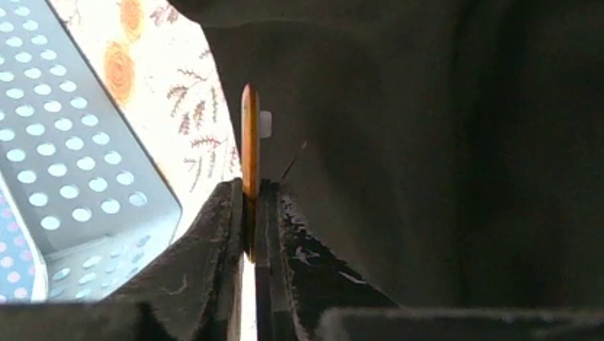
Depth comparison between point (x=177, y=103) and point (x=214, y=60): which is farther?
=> That would be point (x=177, y=103).
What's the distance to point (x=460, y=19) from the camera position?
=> Depth: 15.7 centimetres.
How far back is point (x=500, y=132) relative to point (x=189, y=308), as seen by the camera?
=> Looks like 8.7 centimetres.
